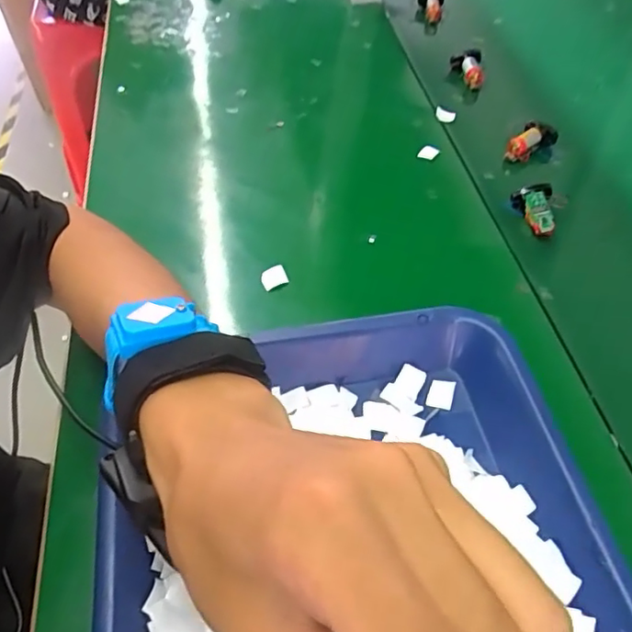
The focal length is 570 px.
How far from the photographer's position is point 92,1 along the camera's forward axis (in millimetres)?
1180

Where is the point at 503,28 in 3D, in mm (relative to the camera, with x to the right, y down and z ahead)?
(233, -357, 707)

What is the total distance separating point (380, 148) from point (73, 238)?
0.321 meters

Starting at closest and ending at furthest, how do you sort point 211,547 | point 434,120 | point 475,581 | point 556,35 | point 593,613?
point 475,581, point 211,547, point 593,613, point 434,120, point 556,35

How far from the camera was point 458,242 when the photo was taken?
47.6 cm

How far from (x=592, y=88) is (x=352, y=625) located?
0.671 meters

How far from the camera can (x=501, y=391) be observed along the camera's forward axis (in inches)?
14.61

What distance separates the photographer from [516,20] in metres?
0.739

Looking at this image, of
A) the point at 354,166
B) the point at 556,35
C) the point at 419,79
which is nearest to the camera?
the point at 354,166

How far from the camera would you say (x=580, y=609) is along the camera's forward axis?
0.282m

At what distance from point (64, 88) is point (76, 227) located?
1.269 m

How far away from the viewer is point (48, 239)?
318mm

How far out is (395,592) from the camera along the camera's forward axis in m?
0.110

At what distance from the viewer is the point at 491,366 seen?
371 mm

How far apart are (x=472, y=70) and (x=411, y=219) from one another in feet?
0.762

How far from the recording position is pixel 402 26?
2.525 feet

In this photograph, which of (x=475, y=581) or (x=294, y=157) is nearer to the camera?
(x=475, y=581)

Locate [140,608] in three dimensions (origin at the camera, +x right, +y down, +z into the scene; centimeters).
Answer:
(-8.4, 14.0, 27.3)

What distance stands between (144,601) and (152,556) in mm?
22

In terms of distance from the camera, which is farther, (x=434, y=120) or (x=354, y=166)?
(x=434, y=120)

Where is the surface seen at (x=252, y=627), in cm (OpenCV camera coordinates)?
(-1.6, 7.7, 14.2)

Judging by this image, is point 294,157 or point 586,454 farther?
point 294,157

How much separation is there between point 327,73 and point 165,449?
547mm
